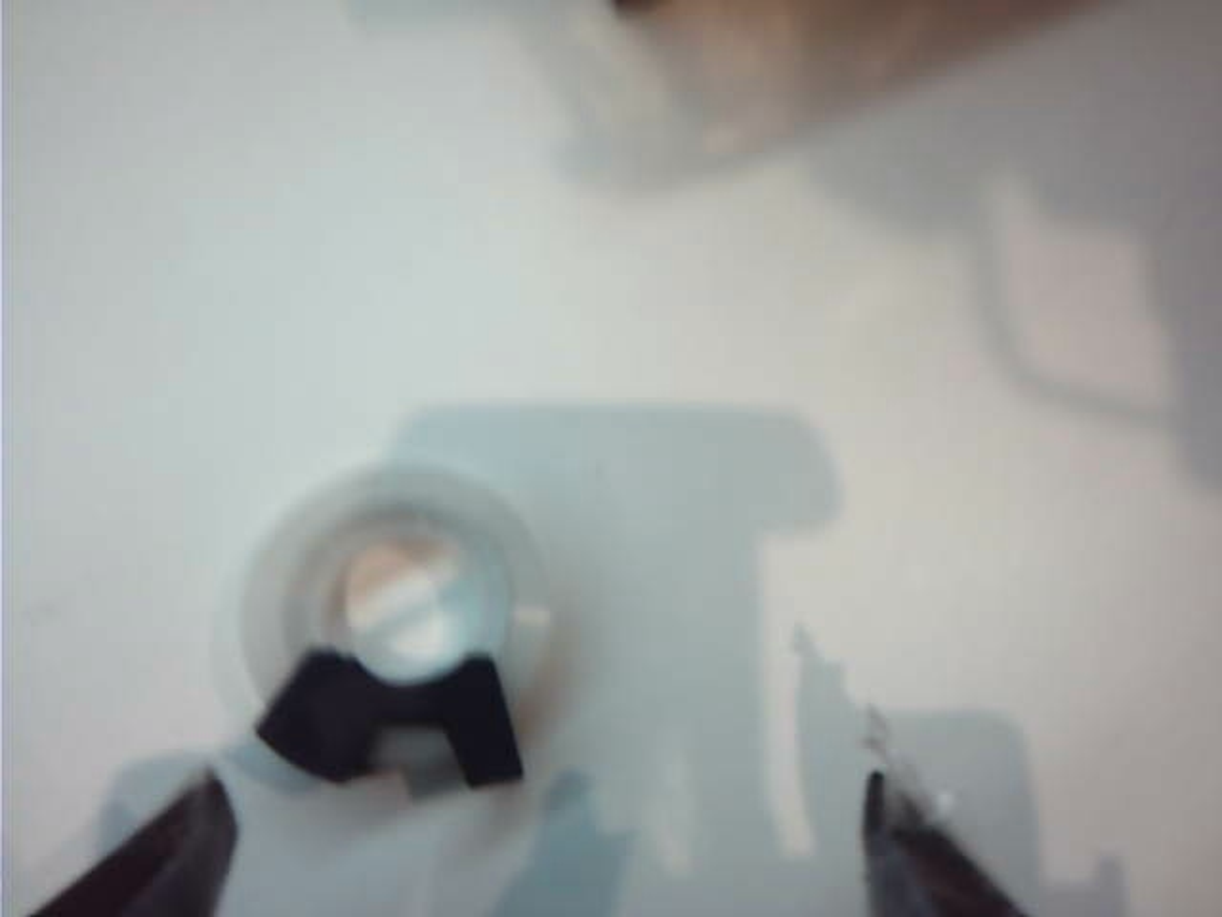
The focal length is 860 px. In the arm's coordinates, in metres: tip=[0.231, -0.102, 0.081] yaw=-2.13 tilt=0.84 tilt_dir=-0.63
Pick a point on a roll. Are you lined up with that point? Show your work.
Roll: at (396, 602)
Where the gripper would land if lowered straight down: (541, 791)
Gap right in the picture ≈ -0.028 m
Gap up in the picture ≈ 0.031 m
Picture right, in the arm's axes = (cos(yaw), sin(yaw)) = (cos(-2.13), sin(-2.13)) = (-0.531, -0.848)
Picture up, in the arm's axes = (-sin(yaw), cos(yaw)) = (0.848, -0.531)
Move = gap right · picture right + gap up · picture up = -0.028 · (-0.531, -0.848) + 0.031 · (0.848, -0.531) = (0.041, 0.007) m
New position = tip + move = (0.231, -0.102) + (0.041, 0.007) = (0.272, -0.095) m
Distance to move = √(0.041² + 0.007²) = 0.042 m
Lined up (within 0.02 m)? 0.042 ≥ 0.02, so no
